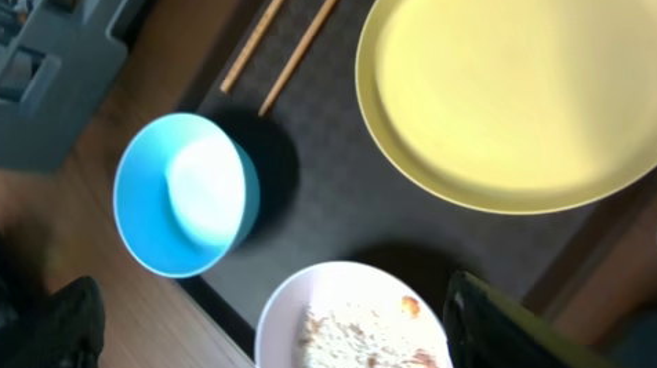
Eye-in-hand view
The gripper's remaining advance to be level with the light blue bowl at column 188, row 186 is 25.8 cm.
The distance from the fingertips to the yellow plate at column 534, row 62 is 26.2 cm.
Measured left/right from the fingertips, the light blue bowl at column 188, row 186 sits 6.6 cm to the left.
